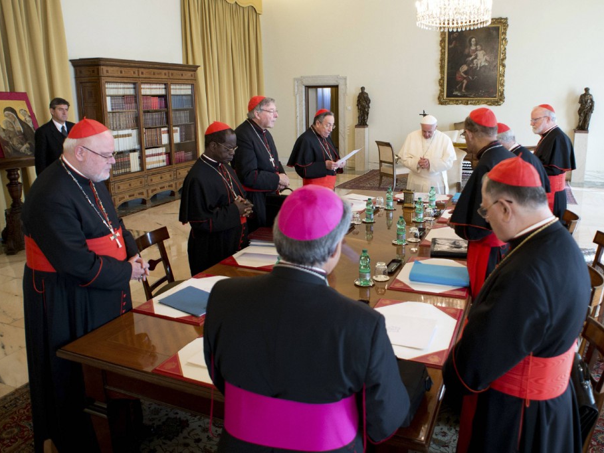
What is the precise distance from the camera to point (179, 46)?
9.74 metres

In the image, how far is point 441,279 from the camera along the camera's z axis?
8.69 ft

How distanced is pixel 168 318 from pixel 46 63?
6183 mm

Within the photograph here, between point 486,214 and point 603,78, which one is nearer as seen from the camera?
point 486,214

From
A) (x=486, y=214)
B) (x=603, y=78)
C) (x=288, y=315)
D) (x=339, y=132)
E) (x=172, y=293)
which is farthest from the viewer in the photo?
(x=339, y=132)

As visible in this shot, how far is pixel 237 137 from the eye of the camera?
15.0 feet

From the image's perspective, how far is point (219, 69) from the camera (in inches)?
423

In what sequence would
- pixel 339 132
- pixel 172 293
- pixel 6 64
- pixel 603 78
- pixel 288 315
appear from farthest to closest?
pixel 339 132 > pixel 603 78 > pixel 6 64 > pixel 172 293 > pixel 288 315

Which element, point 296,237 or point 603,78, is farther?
point 603,78

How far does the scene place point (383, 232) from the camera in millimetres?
3693

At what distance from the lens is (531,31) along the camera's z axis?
10.2 metres

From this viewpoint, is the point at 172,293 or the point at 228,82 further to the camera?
the point at 228,82

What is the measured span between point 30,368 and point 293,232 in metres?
1.82

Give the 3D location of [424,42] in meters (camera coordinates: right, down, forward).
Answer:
(2.61, -3.90, 11.06)

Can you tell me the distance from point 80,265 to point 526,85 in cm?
1033

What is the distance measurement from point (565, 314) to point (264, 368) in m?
0.96

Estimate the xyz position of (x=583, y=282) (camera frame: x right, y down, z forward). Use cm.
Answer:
(88, 17, 162)

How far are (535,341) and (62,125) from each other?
19.9ft

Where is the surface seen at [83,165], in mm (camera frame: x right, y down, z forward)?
(-997, -277, 2370)

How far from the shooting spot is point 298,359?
4.09ft

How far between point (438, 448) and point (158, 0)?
28.9ft

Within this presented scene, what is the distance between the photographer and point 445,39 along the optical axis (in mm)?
10822

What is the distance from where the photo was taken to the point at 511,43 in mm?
10436
